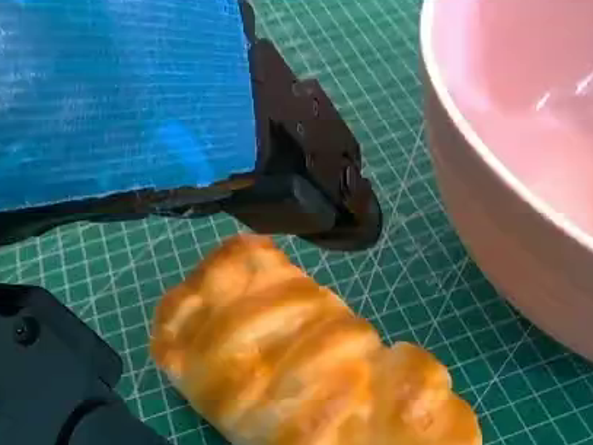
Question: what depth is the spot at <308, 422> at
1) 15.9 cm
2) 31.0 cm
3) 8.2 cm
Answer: 1

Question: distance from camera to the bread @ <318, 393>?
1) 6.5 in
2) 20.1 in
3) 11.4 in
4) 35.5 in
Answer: 1

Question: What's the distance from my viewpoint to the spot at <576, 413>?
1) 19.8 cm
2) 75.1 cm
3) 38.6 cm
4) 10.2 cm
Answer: 1

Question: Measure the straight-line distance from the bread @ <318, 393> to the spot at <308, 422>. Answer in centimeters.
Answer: 0.9 cm

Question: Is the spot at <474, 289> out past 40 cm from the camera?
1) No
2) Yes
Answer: 1

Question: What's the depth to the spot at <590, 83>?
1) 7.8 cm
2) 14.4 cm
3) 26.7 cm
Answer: 3

